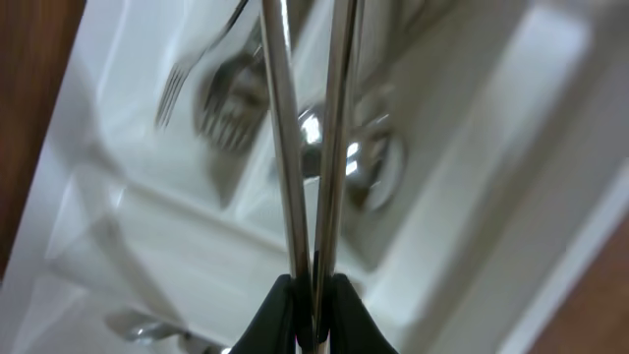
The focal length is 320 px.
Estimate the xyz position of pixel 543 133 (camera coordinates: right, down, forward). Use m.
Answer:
(0.166, -0.033, 0.231)

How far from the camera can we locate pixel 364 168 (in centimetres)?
22.4

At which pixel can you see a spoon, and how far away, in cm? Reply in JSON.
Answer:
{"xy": [366, 162], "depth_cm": 22.4}

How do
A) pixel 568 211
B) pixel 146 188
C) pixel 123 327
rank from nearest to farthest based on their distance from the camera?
pixel 568 211, pixel 146 188, pixel 123 327

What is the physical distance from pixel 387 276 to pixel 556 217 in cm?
12.4

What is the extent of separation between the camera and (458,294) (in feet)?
0.833

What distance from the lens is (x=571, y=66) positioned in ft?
0.730

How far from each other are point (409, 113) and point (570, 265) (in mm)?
141

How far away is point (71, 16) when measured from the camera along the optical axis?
0.726 feet

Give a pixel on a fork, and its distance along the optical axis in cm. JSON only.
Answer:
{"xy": [211, 108], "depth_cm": 22.7}

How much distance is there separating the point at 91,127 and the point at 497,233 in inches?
11.41

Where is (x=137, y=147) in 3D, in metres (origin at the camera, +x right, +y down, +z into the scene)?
(-0.129, -0.021, 0.229)

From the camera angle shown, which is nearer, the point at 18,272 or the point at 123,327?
the point at 18,272

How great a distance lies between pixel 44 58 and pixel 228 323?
24.3 cm

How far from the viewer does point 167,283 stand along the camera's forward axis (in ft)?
0.848

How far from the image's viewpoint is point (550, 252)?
206mm

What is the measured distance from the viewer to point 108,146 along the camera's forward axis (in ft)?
0.684

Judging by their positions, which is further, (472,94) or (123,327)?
(123,327)

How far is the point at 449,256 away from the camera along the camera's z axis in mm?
252
